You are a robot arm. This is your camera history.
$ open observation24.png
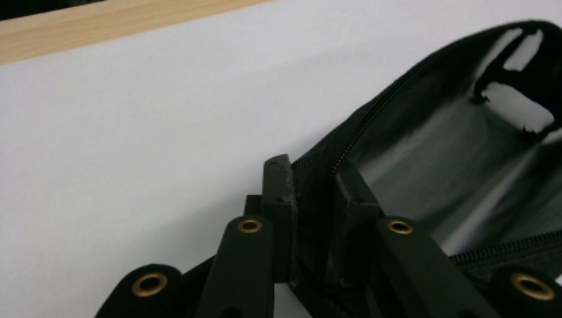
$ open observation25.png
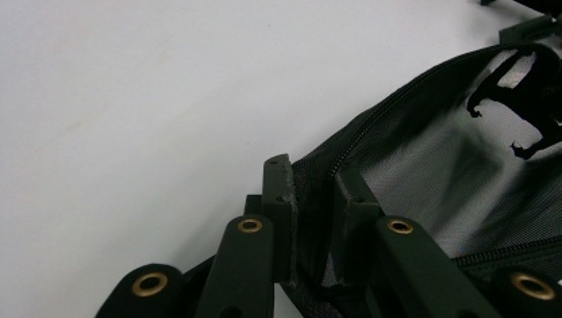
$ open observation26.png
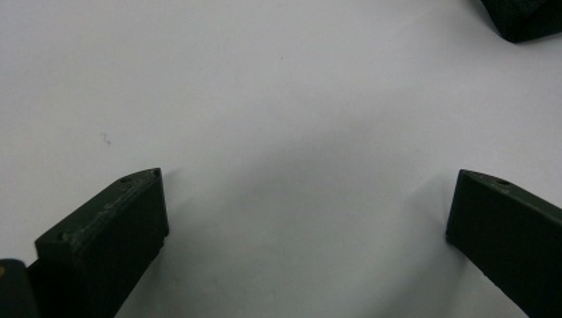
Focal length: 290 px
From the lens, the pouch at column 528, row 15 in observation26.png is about 5 inches away.
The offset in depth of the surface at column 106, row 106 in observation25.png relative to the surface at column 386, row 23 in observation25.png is -4 inches.
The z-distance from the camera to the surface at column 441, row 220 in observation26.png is 4 inches.
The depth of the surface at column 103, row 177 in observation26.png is 4 inches.
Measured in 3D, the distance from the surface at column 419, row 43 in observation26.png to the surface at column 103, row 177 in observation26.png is 6 inches.
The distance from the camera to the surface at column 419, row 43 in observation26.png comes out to 5 inches.
